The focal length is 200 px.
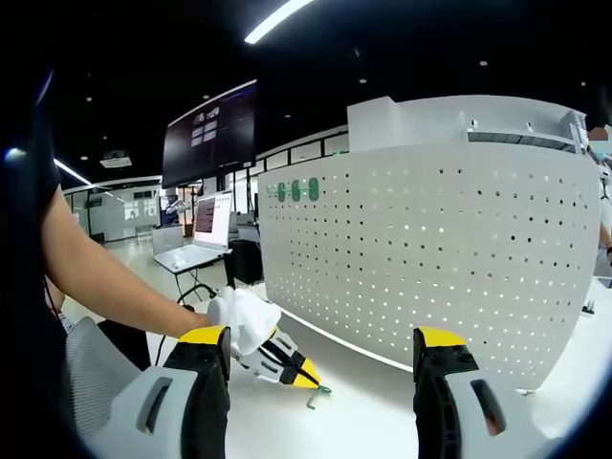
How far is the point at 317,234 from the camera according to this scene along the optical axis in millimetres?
388

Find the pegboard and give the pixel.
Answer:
(430,258)

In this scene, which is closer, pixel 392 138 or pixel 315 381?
pixel 315 381

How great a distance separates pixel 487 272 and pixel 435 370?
0.697 feet

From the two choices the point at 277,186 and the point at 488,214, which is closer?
the point at 488,214

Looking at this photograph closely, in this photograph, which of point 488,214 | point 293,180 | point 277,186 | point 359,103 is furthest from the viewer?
point 359,103

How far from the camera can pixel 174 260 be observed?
2.092 ft

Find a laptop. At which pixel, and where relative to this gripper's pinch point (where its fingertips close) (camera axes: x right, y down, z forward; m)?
[196, 249], offset (-0.555, 0.006, 0.663)

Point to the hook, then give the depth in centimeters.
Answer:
(324, 390), 25.6 centimeters

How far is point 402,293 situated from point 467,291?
10.3 centimetres

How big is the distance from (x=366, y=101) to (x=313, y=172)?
3030 millimetres

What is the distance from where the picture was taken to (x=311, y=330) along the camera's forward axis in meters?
0.438

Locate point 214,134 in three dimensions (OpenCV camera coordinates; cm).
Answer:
(-39.4, -38.7, 63.1)

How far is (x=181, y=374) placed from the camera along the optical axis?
0.052 metres

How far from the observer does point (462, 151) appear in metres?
0.191

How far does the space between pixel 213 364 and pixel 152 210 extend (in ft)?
19.904

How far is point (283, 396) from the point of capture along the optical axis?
24.4 cm

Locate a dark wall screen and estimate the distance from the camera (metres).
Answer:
(210, 134), 0.637 metres

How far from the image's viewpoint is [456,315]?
0.725 ft

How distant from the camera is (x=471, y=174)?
18.9 cm

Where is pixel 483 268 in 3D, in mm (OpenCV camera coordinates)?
(212, 42, 192)
